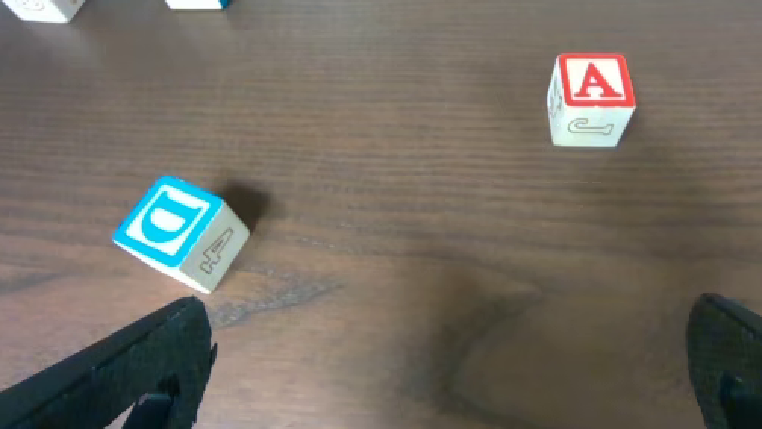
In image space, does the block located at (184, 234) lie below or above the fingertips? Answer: above
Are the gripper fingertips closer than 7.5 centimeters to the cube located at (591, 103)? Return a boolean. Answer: false
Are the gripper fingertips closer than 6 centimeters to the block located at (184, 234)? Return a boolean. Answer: false
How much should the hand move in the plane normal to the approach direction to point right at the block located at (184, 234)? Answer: 9.2 centimeters to the left / 2.6 centimeters down
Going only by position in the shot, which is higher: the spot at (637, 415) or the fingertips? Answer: the fingertips
